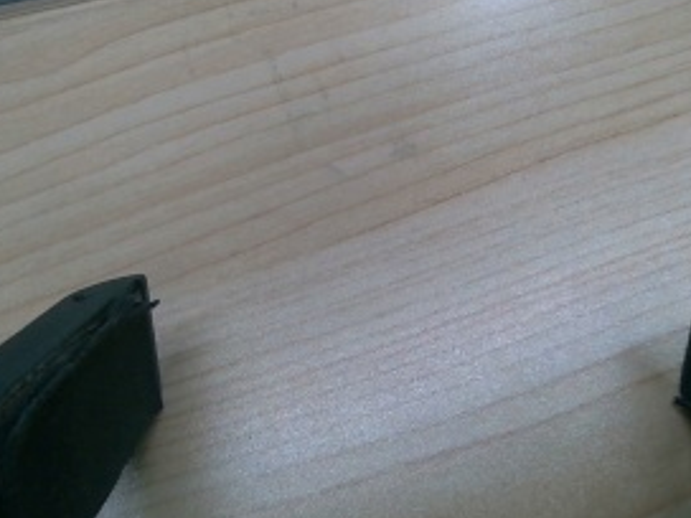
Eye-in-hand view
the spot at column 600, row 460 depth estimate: 9 centimetres
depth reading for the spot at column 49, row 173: 12 centimetres
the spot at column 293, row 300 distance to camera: 11 centimetres
